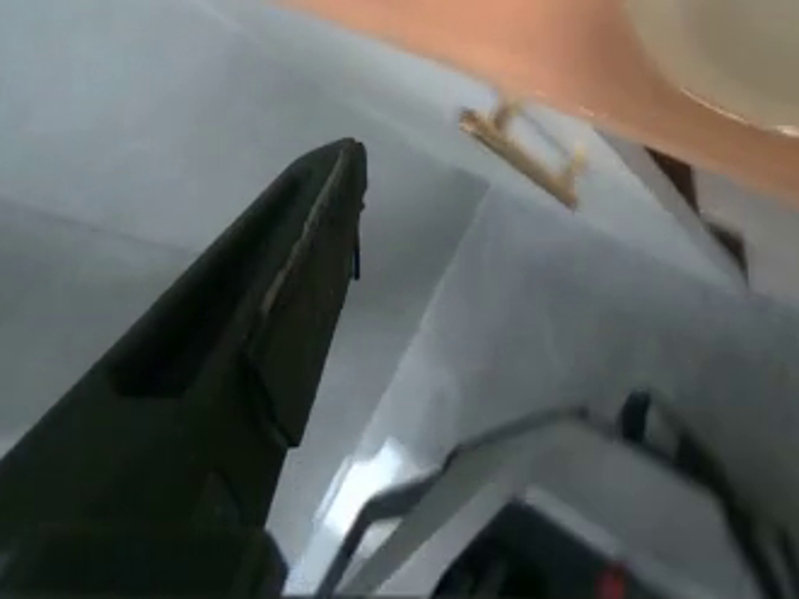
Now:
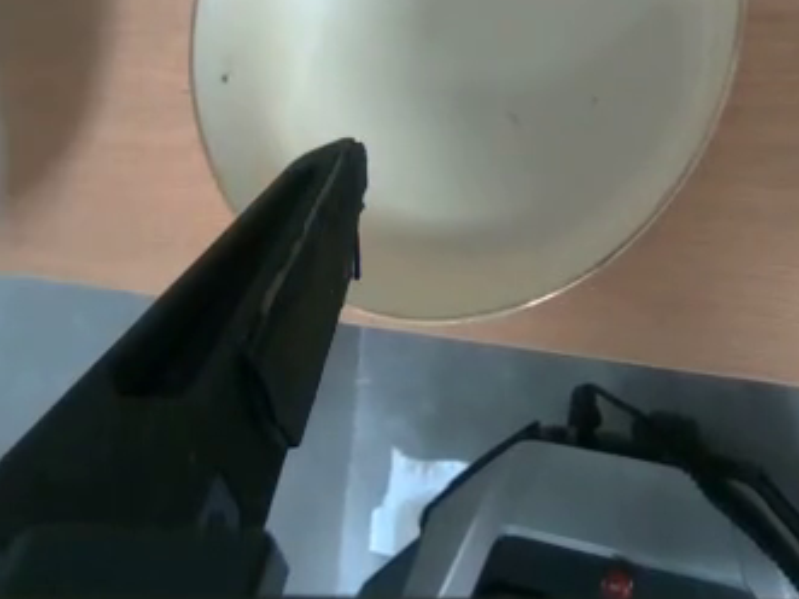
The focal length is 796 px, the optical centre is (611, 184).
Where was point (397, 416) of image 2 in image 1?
[444, 368]
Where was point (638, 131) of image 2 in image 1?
out of view
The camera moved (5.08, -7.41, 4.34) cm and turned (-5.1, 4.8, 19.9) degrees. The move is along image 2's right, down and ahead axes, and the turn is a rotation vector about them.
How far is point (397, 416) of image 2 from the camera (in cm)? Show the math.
Match in image 1: (444, 368)
Lens distortion: small
Without the rotation = (444, 368) rotated by (5.1, -4.8, -19.9) degrees = (439, 355)
Disparity in y = 355 − 416 = -61 px
Pixels from centre = 355 − 184 = 171 px
Depth = (focal length × move down − pixels from centre × move ahead) ÷ disparity = (796 × (-7.41) − 171 × 4.34) ÷ (-61) = (-5898.36 − 742.14) ÷ (-61) = -6640.5 ÷ (-61) = 108.9 cm
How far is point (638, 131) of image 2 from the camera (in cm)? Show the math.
Match in image 1: out of view, so can't triangulate
Estimated depth ≈ 20.6 cm
